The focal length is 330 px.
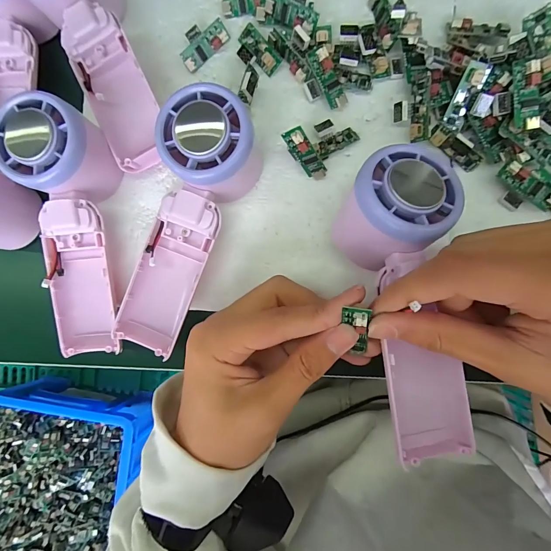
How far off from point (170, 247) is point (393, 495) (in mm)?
269

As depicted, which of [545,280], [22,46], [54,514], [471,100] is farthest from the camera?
[54,514]

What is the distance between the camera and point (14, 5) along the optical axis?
22.8 centimetres

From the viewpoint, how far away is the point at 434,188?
167 millimetres

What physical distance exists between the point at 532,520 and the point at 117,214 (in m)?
0.358

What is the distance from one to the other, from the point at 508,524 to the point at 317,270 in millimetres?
207

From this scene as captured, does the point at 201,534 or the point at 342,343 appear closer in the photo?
the point at 342,343

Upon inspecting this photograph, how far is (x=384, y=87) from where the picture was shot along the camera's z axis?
0.229 meters

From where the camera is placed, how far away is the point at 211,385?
171mm

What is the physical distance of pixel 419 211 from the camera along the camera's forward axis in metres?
0.164

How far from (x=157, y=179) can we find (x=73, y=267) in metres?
0.087

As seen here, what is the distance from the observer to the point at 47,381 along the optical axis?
22.79 inches

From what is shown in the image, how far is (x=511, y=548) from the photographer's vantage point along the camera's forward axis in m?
0.199

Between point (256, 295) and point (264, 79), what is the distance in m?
0.160

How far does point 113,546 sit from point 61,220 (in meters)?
0.228

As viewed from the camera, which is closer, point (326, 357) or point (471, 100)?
point (326, 357)

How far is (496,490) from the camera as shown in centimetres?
24.3

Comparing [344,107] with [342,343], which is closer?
[342,343]

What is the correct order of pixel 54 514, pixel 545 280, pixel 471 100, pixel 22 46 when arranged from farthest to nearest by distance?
pixel 54 514, pixel 22 46, pixel 471 100, pixel 545 280

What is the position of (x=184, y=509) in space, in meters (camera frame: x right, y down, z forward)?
(-0.052, 0.133, 0.185)

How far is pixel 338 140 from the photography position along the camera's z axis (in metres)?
0.225

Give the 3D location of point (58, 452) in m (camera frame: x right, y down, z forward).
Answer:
(-0.327, 0.267, 0.491)

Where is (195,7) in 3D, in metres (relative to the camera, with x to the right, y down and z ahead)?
(-0.060, -0.201, 0.245)
